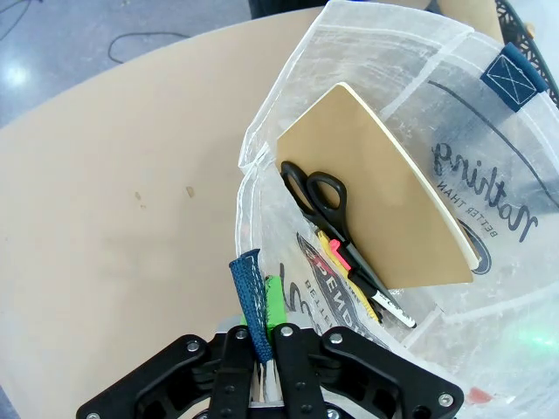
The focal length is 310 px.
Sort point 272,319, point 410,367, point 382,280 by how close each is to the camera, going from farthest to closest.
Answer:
point 382,280, point 272,319, point 410,367

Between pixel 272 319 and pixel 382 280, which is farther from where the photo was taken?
pixel 382 280

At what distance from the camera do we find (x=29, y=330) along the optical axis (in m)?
0.276

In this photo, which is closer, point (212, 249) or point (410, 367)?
point (410, 367)

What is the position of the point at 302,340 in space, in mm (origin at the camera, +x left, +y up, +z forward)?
(-6, -40, 105)

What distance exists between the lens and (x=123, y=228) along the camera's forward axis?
315mm

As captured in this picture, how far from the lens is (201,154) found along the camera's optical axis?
0.340 m

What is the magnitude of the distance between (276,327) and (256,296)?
15mm

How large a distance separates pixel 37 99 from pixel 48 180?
132.4cm

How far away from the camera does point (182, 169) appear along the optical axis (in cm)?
33.4

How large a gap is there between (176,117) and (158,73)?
2.69 inches

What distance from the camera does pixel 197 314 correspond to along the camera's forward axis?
322 millimetres

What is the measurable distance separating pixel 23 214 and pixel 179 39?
4.297ft

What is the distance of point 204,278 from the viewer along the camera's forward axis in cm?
32.8

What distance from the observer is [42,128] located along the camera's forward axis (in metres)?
0.300

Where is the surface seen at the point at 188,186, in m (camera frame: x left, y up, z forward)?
(0.107, 0.043, 0.334)

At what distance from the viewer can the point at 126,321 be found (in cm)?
30.6
